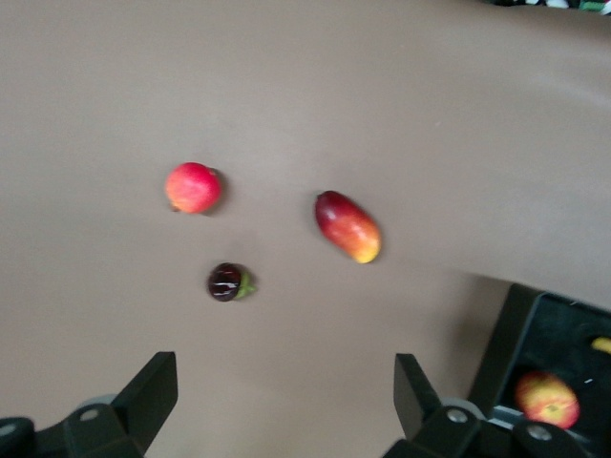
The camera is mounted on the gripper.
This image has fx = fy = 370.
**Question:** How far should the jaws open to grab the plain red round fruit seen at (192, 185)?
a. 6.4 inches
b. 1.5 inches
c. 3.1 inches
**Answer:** c

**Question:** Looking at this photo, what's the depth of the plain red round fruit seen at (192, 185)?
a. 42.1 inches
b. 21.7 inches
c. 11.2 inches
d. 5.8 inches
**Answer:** b

